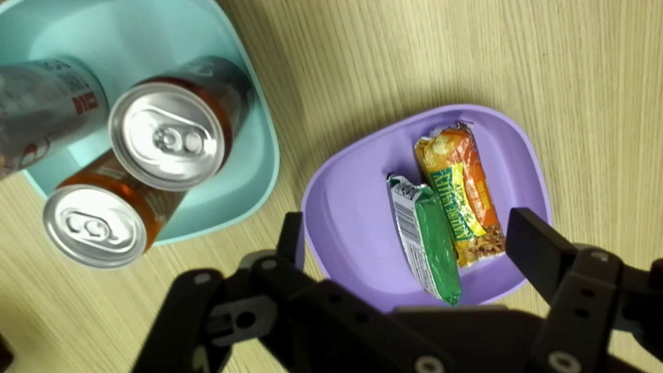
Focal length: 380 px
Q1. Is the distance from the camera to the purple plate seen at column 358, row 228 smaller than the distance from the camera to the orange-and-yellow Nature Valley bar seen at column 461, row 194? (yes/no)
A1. no

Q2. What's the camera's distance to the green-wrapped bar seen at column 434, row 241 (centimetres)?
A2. 29.2 cm.

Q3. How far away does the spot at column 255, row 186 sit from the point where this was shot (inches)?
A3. I'd estimate 11.8 in.

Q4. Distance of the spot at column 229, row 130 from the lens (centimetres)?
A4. The camera is 19.7 cm from the spot at column 229, row 130.

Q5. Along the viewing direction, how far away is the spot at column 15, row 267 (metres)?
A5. I'd estimate 0.361 m.

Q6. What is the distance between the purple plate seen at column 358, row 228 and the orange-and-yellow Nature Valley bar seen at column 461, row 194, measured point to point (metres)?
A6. The distance is about 0.097 m.

